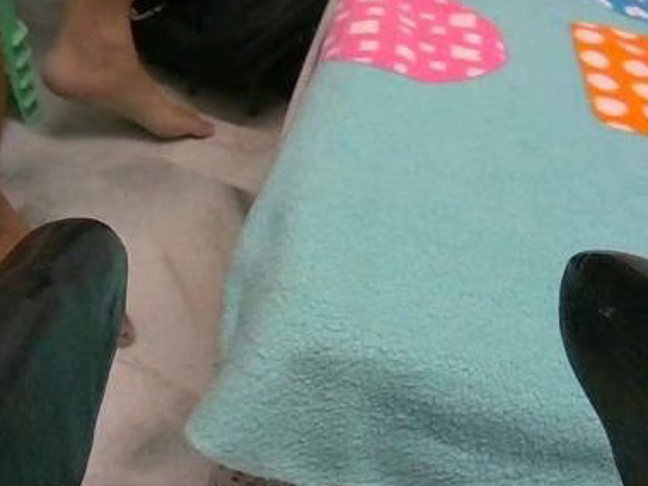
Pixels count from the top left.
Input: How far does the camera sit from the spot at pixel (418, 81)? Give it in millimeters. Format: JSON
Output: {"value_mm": 385}
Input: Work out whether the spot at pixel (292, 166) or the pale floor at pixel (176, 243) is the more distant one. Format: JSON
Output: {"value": "pale floor at pixel (176, 243)"}
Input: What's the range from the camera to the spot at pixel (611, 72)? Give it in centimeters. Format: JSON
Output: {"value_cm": 43.6}
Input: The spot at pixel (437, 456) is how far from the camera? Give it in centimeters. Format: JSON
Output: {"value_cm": 24.1}
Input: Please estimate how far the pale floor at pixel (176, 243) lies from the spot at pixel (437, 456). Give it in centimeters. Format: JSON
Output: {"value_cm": 64.0}
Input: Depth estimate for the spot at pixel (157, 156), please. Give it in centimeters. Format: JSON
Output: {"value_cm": 95.3}
